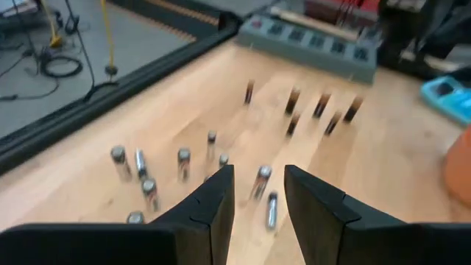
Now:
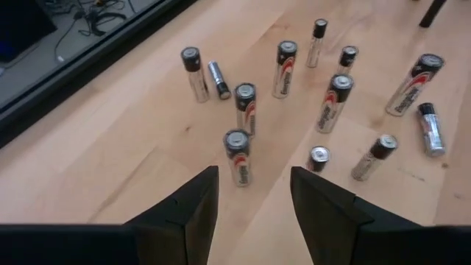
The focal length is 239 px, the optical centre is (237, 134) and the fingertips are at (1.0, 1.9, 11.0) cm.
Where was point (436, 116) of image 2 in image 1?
[276, 202]
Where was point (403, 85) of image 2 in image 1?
[255, 182]
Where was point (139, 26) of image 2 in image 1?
[85, 115]
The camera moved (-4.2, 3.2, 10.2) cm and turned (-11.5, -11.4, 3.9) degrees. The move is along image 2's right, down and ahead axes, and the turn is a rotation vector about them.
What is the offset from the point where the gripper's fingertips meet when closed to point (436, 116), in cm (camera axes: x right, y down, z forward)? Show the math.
In image 1: (276, 202)
Lens distortion: small
With the camera's turn undone = (276, 202) rotated by (11.5, 11.4, -3.9) degrees = (328, 150)
Shift in x = 328 - 436 = -108 px
Pixels from centre = 328 - 237 = 91 px
Depth = (focal length × move right - pixels from centre × move ahead) / shift = (239 × (-4.2) - 91 × 10.2) / (-108) = (-1003.8 - 928.2) / (-108) = -1932 / (-108) = 17.9 cm
Right of the camera ≈ 15.1 cm
Down from the camera ≈ -1.4 cm
From the fingertips = (right, down, depth) - fingertips = (15.1, -1.4, 17.9) - (1.0, 1.9, 11.0) = (14.1, -3.3, 6.9) cm
Is that point where the fingertips would close? no
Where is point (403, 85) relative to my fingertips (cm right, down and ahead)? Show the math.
In image 1: (255, 182)
Lens distortion: small
With the camera's turn undone = (255, 182) rotated by (11.5, 11.4, -3.9) degrees = (305, 131)
Shift in x = 305 - 403 = -98 px
Pixels from centre = 305 - 237 = 68 px
Depth = (focal length × move right - pixels from centre × move ahead) / shift = (239 × (-4.2) - 68 × 10.2) / (-98) = (-1003.8 - 693.6) / (-98) = -1697.4 / (-98) = 17.3 cm
Right of the camera ≈ 12.2 cm
Down from the camera ≈ -3.6 cm
From the fingertips = (right, down, depth) - fingertips = (12.2, -3.6, 17.3) - (1.0, 1.9, 11.0) = (11.2, -5.5, 6.3) cm
Is that point where the fingertips would close? no
